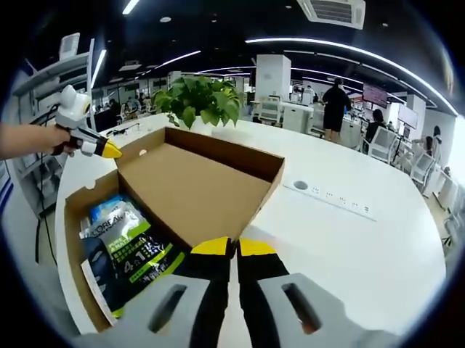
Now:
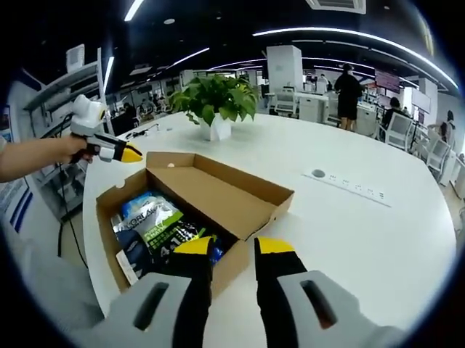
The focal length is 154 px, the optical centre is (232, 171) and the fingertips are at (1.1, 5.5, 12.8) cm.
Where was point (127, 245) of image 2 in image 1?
[92, 255]
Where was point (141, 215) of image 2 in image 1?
[107, 222]
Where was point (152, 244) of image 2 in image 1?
[117, 257]
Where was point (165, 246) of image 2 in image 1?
[130, 261]
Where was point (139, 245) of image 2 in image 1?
[104, 256]
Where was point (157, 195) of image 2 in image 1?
[127, 200]
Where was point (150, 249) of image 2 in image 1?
[114, 262]
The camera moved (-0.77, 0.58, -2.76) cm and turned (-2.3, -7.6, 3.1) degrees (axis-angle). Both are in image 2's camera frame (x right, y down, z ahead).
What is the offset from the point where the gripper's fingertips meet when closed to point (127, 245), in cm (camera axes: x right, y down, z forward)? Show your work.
Match in image 1: (92, 255)
Lens distortion: too large to triangulate
Depth by eye ≈ 17.2 cm
Right of the camera ≈ -16.0 cm
Down from the camera ≈ 11.3 cm
From the fingertips = (right, down, depth) - fingertips = (-16.0, 11.3, 17.2) - (1.1, 5.5, 12.8) = (-17.1, 5.8, 4.4) cm
Between the fingers? no
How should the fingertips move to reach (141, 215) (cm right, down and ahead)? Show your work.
Match in image 1: (107, 222)
Lens distortion: too large to triangulate
Depth by eye ≈ 23.0 cm
Right of the camera ≈ -16.3 cm
Down from the camera ≈ 7.9 cm
From the fingertips = (right, down, depth) - fingertips = (-16.3, 7.9, 23.0) - (1.1, 5.5, 12.8) = (-17.4, 2.4, 10.2) cm
Between the fingers? no
